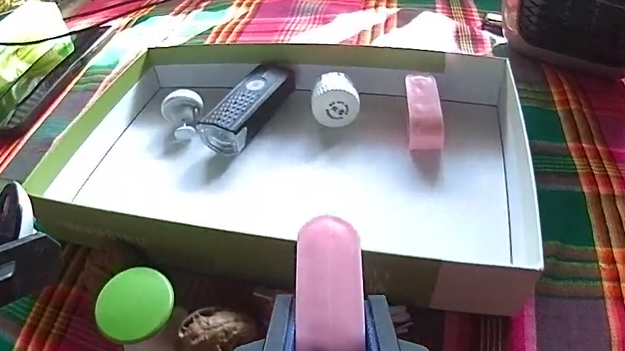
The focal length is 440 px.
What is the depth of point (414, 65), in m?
0.25
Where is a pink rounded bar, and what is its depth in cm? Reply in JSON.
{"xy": [330, 291], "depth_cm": 10.8}
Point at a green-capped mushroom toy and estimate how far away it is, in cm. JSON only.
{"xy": [134, 305], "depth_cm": 14.8}
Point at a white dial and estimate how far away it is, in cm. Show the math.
Pixel: (336, 99)
Opposite edges: (335, 71), (335, 127)
Apparent span = 127 - 71 = 56 px
Real span ≈ 3.2 cm
Distance from the camera = focal length * real span / apparent span = 440 * 3.2 / 56 = 25.1 cm
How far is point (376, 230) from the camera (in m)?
0.20
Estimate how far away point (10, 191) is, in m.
0.13
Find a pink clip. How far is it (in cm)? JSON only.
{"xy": [425, 113], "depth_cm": 21.8}
